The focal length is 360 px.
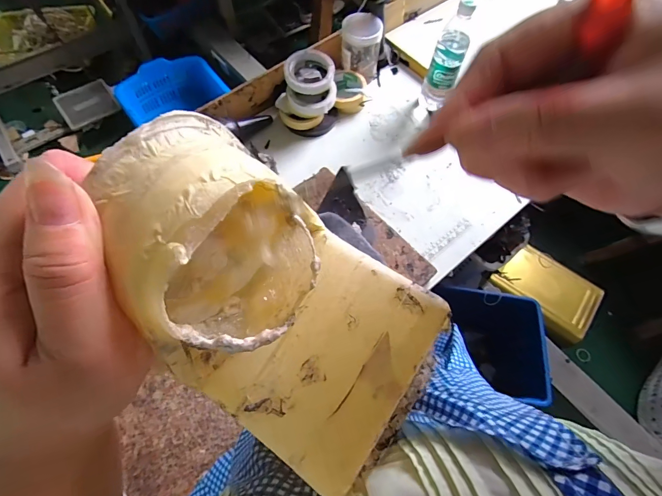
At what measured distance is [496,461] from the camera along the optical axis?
0.17 metres

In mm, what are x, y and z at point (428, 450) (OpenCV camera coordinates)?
(52, 107, 190)

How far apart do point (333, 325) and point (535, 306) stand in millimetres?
897

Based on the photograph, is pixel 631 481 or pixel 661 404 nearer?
pixel 631 481

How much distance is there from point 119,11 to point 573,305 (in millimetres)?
2129

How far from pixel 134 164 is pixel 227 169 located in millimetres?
29

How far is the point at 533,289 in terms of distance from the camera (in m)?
1.18

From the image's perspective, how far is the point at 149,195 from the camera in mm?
111

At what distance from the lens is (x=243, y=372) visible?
6.49 inches

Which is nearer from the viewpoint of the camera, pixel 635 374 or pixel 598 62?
pixel 598 62

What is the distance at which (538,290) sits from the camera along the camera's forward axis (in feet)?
3.85

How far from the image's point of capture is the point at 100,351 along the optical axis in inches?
4.36

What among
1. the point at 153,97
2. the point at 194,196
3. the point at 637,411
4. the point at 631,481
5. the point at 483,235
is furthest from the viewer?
the point at 153,97

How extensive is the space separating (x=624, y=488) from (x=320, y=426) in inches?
5.22

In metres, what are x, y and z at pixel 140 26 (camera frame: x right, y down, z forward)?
(-0.837, -0.976, 1.571)

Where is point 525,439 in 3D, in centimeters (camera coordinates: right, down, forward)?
(9.8, 9.7, 18.1)

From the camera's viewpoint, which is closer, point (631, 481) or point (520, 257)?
point (631, 481)

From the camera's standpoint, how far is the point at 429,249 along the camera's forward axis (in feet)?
2.25

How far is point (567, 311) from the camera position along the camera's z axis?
3.789 ft

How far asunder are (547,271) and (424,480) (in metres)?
1.21

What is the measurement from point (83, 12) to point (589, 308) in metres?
2.42

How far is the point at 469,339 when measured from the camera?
1.10 meters

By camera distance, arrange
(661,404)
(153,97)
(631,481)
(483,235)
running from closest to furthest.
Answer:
(631,481) < (483,235) < (661,404) < (153,97)
